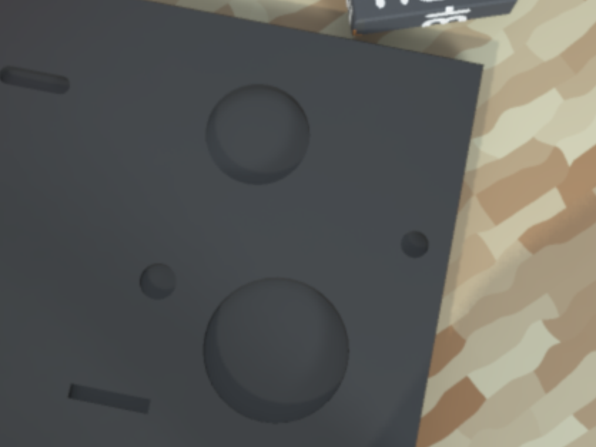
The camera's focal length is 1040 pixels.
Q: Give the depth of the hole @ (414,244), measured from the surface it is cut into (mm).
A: 4
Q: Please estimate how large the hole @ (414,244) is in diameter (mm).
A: 9
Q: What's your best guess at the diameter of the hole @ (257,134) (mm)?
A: 34
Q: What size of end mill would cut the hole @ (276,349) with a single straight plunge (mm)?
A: 46
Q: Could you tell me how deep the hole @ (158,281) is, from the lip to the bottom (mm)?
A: 4
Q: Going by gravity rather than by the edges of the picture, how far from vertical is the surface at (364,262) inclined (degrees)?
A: 90
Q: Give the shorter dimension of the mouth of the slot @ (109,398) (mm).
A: 5
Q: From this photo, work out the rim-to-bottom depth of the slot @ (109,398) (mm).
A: 4
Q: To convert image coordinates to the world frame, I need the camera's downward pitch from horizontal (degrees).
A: 80
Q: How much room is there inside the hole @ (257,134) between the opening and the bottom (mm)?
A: 5
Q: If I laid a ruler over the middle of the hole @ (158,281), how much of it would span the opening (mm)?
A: 12
